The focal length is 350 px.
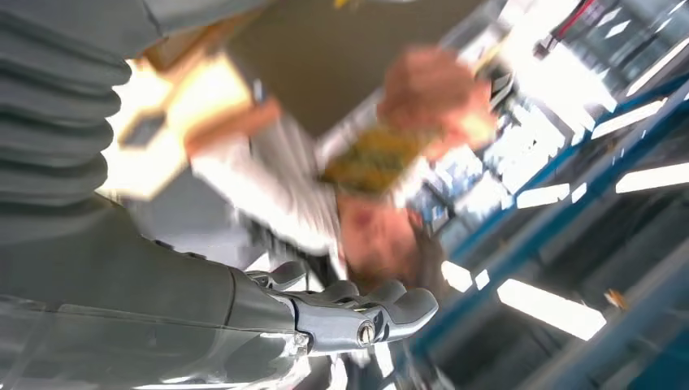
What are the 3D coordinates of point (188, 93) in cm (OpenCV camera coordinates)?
(-25.1, -17.2, 56.7)

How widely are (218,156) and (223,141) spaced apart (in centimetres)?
3.1

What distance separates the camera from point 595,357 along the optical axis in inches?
79.75

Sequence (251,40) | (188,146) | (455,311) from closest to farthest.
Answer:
(251,40) → (188,146) → (455,311)

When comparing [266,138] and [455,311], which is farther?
[455,311]

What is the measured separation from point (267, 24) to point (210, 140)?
0.28 m

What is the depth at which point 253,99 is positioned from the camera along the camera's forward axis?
0.72 meters

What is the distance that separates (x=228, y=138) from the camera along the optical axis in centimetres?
66.8

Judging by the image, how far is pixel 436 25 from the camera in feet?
1.29

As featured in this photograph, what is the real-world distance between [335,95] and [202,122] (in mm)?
366

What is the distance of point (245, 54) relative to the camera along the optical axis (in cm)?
44.3

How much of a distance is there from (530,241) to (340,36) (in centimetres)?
413.6

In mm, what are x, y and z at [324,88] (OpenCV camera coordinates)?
(-22, -127, 400)

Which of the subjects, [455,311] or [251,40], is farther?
[455,311]

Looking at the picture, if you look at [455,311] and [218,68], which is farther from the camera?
[455,311]

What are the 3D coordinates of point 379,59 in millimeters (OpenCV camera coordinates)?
(41, -158, 395)

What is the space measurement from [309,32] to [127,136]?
325 mm

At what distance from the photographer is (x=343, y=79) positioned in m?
0.40

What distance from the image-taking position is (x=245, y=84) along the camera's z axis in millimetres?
663

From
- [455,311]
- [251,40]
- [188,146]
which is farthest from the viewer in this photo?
[455,311]

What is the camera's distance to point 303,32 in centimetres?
43.5

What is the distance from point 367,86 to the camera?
38.7 centimetres

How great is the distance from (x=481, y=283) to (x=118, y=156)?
3.99 m
